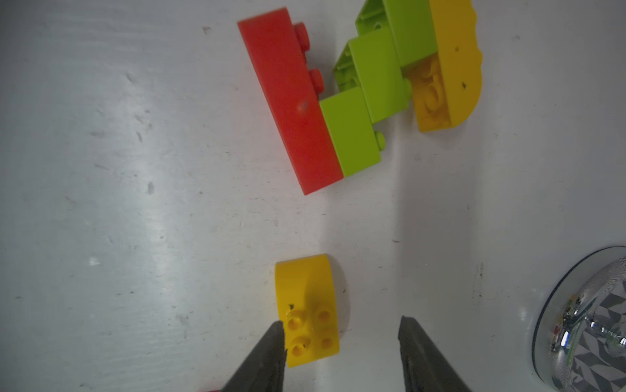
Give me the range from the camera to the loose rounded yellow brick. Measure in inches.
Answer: ~4.8 in
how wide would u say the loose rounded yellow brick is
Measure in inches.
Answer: ~1.3 in
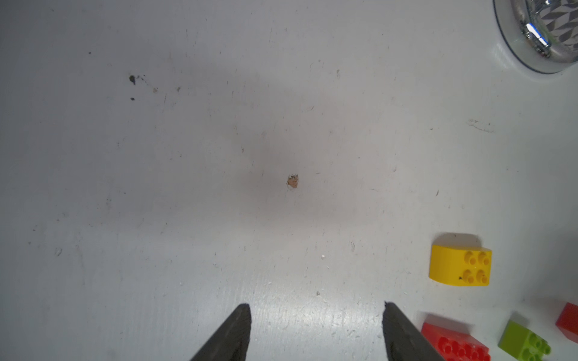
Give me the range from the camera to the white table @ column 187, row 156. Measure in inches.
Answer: ~6.0 in
